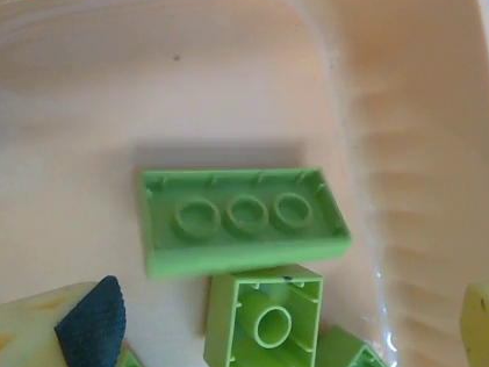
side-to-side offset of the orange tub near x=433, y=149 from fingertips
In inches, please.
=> 2.1 inches right to line up with the orange tub near x=433, y=149.
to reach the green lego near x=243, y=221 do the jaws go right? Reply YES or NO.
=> NO.
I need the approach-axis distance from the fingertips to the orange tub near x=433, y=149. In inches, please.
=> I'd say 3.0 inches.
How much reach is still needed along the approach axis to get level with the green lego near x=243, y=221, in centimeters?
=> Looks like 4.8 centimeters.
